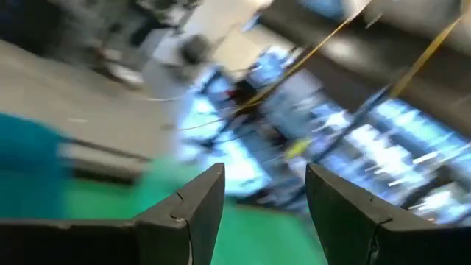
What's the forward offset of the teal basket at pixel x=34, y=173 from the fingertips along the tool axis?
=> 11.4 cm
Operator check: the teal basket left or right of TCP?
=> left
